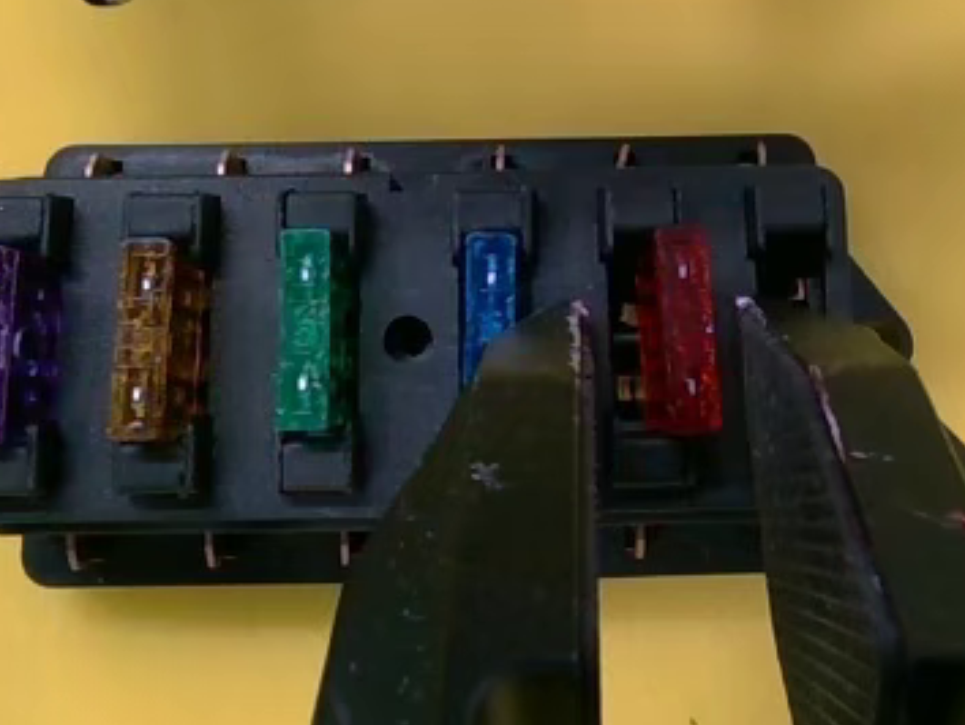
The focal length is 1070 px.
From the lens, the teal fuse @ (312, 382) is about 100 millimeters away.
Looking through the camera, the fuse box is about 107 millimeters away.
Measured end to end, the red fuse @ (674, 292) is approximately 21 millimeters.
